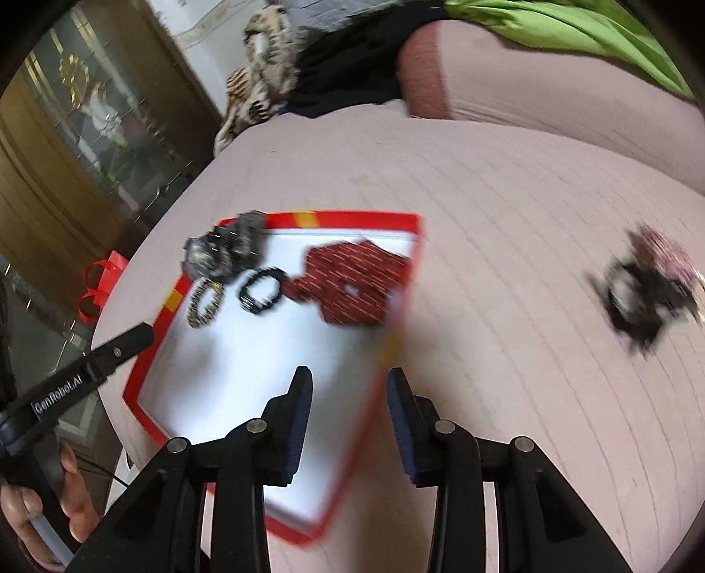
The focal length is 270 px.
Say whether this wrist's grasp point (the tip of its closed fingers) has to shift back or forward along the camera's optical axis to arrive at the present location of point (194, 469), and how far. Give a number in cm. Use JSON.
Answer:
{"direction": "back", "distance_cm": 7.0}

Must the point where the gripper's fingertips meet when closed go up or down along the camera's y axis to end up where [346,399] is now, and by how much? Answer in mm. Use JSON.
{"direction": "down", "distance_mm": 29}

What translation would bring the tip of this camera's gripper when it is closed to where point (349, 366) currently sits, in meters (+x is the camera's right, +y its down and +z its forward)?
(0.000, 0.009, 0.062)

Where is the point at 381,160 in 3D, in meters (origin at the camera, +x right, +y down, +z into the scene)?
(0.048, -0.206, 0.346)

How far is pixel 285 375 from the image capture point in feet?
0.666

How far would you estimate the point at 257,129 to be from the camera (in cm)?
61.2

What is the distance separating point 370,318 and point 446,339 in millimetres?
59

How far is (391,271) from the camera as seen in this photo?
19.8cm

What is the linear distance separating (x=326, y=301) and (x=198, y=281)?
7.95 inches

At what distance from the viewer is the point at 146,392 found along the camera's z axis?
9.53 inches

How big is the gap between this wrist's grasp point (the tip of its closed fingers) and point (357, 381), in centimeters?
5.8

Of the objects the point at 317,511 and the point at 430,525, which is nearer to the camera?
the point at 430,525

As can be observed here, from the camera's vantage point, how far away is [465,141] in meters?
0.323

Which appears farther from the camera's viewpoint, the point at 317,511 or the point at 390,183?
the point at 390,183

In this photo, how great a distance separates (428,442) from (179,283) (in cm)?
32.1

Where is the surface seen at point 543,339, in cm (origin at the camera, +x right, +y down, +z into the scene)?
(14.5, 2.6, 16.2)

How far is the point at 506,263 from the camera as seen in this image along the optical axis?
20.4 centimetres

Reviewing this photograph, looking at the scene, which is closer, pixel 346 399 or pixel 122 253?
pixel 346 399

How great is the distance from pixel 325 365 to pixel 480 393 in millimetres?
113

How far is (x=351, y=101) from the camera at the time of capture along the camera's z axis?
48.1cm

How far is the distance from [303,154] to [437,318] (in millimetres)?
389

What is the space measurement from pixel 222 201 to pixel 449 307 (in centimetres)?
43.8

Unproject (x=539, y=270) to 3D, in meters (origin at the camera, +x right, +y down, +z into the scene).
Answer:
(0.164, -0.029, 0.189)

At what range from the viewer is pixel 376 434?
16.6cm

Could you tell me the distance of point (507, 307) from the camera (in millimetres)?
184

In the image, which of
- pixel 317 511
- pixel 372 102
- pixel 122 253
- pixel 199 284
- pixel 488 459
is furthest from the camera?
pixel 122 253

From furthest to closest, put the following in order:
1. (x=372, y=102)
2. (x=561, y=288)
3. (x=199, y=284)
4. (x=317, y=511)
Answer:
(x=372, y=102) → (x=199, y=284) → (x=561, y=288) → (x=317, y=511)
